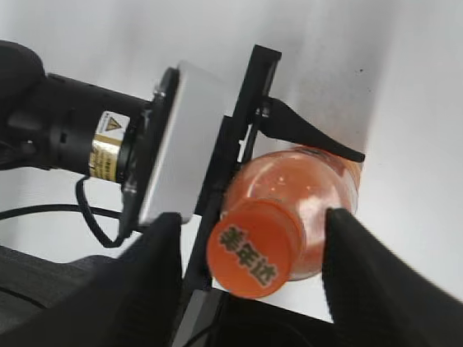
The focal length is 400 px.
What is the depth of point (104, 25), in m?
0.399
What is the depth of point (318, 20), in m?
0.350
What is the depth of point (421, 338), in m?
0.062
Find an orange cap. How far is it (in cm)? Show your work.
Position in the image: (254, 245)
Edge pixels: (220, 283), (290, 214)
Apparent size = √((290 − 220)² + (283 − 214)²) = 98 px
Real size ≈ 3.2 cm
Distance from the camera = focal length × real size ÷ apparent size = 400 × 3.2 ÷ 98 = 13.1 cm
